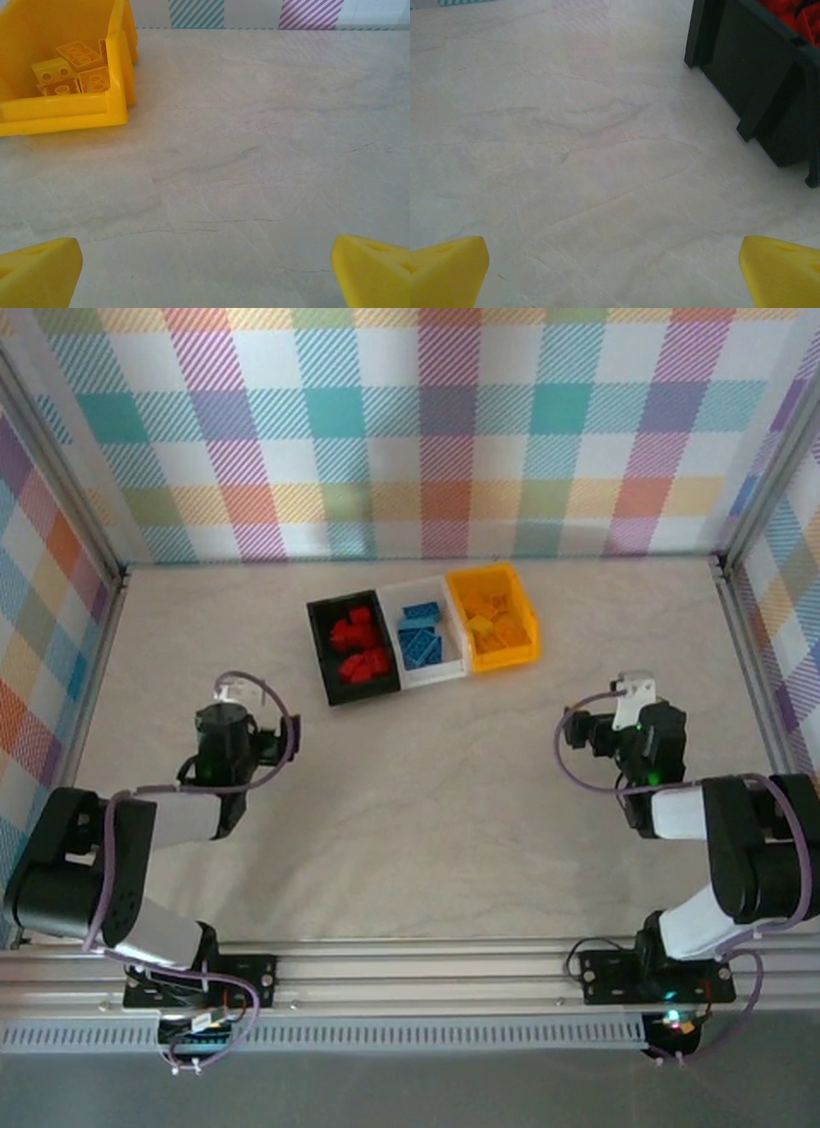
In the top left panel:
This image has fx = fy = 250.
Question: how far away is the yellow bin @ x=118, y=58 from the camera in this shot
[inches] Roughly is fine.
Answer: Roughly 8 in.

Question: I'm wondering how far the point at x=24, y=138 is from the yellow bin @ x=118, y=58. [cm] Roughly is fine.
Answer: Roughly 13 cm in a straight line.

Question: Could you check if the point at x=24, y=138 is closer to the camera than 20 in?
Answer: yep

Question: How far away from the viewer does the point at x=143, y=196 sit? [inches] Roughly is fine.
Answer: Approximately 8 in.

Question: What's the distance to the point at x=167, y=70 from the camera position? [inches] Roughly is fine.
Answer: About 12 in.

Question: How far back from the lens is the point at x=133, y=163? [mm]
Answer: Approximately 215 mm.

